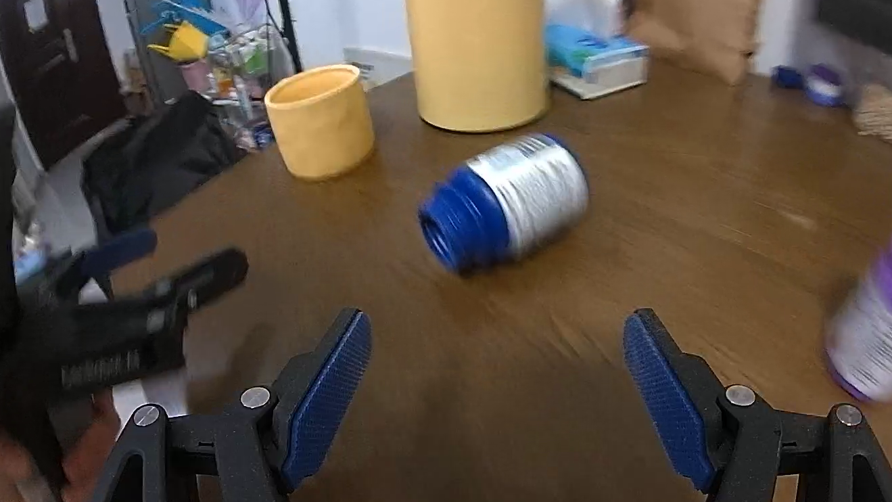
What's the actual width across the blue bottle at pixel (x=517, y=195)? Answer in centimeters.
Roughly 6.4 centimeters.
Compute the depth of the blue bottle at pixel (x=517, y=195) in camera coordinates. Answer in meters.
The camera is 0.234 meters from the blue bottle at pixel (x=517, y=195).
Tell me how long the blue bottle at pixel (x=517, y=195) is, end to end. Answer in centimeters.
Approximately 10.5 centimeters.
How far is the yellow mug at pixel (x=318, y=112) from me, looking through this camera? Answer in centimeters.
31.9 centimeters from the camera.
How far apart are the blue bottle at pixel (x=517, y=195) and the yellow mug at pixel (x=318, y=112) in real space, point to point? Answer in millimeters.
Around 194 millimeters.
